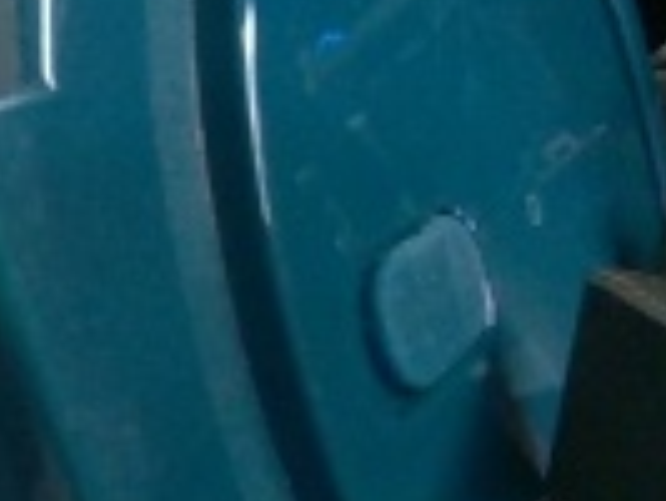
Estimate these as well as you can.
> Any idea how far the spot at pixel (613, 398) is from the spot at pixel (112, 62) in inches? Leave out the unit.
2.3
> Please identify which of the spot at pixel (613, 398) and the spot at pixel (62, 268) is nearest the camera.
spot at pixel (62, 268)
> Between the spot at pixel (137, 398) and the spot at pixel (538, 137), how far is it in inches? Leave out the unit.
2.9
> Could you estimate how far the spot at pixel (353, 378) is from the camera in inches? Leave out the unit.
3.3
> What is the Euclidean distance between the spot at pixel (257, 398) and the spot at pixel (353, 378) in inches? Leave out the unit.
0.5
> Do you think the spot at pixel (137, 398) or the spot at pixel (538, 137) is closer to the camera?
spot at pixel (137, 398)
